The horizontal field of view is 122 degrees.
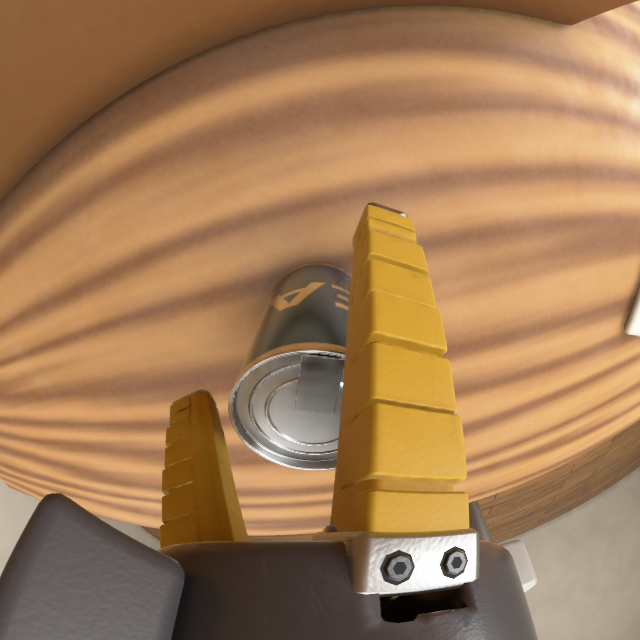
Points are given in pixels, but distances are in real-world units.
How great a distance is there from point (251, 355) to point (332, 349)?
3.1 cm

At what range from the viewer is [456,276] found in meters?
0.18

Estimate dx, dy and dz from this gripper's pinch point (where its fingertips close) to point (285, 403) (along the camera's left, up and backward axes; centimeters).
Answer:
(1.5, -0.4, 3.5)

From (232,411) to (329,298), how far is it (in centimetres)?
6.1

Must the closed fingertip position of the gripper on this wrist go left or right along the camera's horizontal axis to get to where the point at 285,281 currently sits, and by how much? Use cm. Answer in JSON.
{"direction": "left", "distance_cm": 2.2}

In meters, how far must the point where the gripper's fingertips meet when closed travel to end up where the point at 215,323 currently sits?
0.10

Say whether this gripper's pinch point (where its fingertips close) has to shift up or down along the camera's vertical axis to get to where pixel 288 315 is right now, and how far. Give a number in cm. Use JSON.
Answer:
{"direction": "up", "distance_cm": 2.8}

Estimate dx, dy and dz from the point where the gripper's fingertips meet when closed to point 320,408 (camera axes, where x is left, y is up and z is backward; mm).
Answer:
(3, -5, 36)

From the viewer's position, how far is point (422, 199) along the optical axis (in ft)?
0.53

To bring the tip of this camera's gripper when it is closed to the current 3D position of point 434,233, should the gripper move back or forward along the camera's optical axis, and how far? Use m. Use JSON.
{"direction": "forward", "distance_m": 0.031}

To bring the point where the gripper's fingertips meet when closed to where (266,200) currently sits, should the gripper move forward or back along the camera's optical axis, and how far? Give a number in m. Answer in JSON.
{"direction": "forward", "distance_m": 0.024}

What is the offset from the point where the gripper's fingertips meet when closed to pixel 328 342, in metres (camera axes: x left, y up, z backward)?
(0.000, 0.019, 0.044)

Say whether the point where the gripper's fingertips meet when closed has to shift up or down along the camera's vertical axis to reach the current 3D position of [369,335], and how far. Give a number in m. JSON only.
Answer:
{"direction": "up", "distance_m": 0.023}

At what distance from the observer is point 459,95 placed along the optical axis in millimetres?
131

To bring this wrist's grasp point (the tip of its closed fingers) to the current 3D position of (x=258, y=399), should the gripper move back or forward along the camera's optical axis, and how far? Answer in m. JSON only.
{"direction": "back", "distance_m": 0.035}

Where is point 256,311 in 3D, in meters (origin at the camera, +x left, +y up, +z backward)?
(0.042, 0.006, -0.194)

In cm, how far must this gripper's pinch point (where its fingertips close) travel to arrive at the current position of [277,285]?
6.4

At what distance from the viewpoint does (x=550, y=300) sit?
7.38 inches

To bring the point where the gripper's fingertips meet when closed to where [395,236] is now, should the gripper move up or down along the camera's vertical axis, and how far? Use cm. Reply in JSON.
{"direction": "up", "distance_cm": 5.0}
